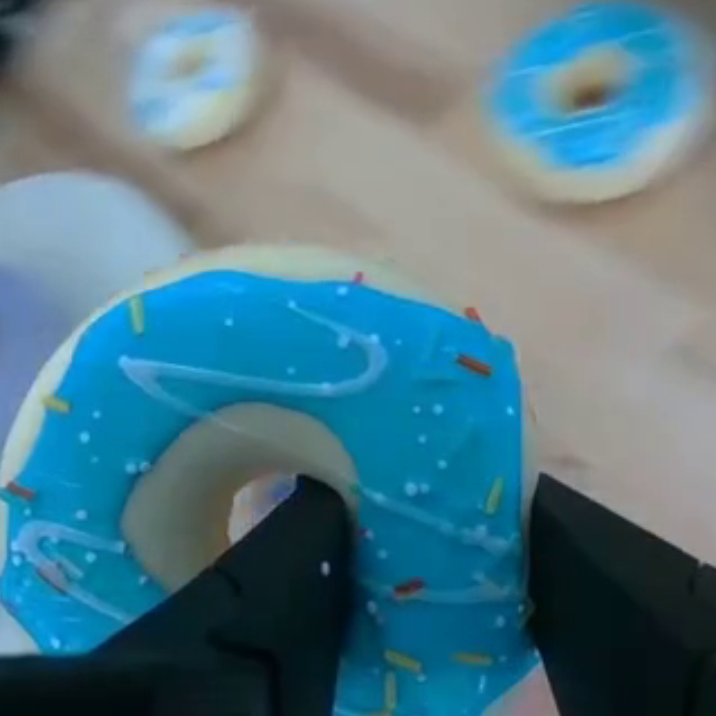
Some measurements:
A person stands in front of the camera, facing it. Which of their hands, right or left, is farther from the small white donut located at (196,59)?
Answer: left
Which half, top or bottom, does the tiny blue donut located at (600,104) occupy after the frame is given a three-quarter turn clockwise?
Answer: top
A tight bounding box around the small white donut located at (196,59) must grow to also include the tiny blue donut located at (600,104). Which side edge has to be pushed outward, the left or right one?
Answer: right
